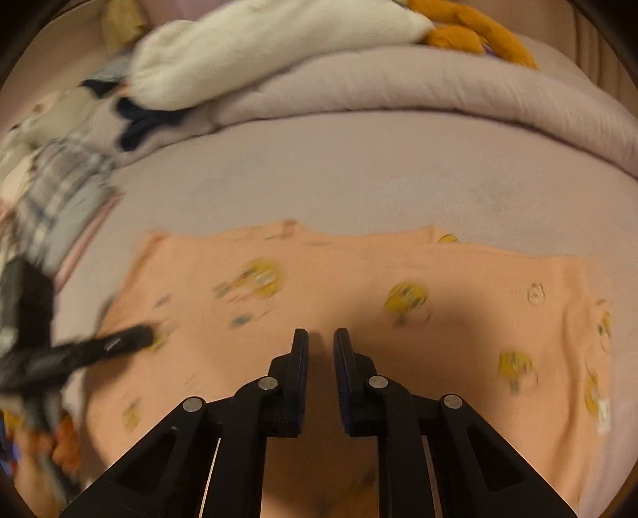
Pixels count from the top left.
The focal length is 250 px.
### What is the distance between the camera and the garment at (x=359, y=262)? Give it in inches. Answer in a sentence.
The camera is 5.8 inches from the garment at (x=359, y=262).

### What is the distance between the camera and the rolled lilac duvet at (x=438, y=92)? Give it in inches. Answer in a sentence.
The camera is 8.1 inches from the rolled lilac duvet at (x=438, y=92).

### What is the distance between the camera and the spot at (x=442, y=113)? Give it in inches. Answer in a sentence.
The camera is 9.2 inches from the spot at (x=442, y=113).

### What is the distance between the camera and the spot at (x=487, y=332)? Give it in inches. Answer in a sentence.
The camera is 4.1 inches from the spot at (x=487, y=332).

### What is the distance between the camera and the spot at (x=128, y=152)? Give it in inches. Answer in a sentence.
The camera is 17.4 inches from the spot at (x=128, y=152).

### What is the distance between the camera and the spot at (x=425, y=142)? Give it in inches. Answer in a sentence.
The camera is 8.3 inches from the spot at (x=425, y=142).

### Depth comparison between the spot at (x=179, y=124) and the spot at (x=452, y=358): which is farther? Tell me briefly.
The spot at (x=179, y=124).

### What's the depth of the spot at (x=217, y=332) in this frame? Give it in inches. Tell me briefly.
Somewhere near 5.6 inches.

